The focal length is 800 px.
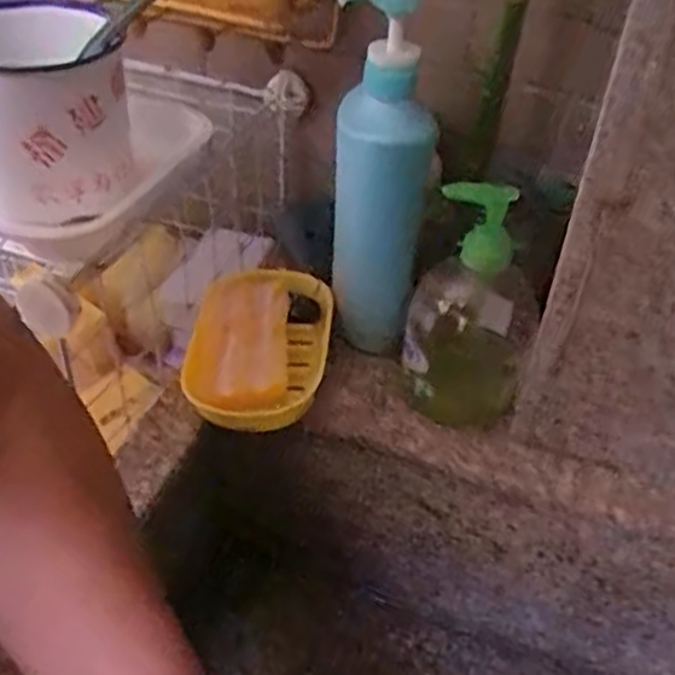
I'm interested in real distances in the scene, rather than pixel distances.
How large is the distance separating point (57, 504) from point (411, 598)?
0.406m

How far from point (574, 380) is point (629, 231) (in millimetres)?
116

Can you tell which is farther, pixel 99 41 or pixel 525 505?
pixel 525 505

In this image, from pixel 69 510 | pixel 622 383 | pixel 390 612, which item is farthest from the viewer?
pixel 390 612

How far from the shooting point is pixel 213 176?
2.391 ft

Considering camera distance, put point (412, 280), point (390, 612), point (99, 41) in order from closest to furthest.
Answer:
point (99, 41), point (412, 280), point (390, 612)

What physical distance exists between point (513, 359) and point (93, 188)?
288 mm

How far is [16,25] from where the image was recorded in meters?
0.630

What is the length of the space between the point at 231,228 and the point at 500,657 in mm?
445

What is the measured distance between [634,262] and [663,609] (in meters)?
0.280

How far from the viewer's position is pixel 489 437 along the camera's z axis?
0.546 meters

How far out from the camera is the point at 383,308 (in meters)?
0.598

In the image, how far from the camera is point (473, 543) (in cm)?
59.9

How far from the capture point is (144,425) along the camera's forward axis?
1.767 ft

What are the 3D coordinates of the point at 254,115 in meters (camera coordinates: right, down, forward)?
(-0.070, -0.188, 0.682)

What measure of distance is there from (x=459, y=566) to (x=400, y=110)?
0.348 metres

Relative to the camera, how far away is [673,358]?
0.480 meters

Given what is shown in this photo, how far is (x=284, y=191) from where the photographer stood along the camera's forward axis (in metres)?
0.703

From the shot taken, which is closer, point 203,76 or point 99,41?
point 99,41

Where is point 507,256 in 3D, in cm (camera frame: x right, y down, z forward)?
(10.7, -5.1, 50.5)

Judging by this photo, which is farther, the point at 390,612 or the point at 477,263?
the point at 390,612

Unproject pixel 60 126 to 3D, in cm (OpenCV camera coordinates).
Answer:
(-15.5, -11.9, 45.3)

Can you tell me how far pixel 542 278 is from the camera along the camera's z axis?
0.502m
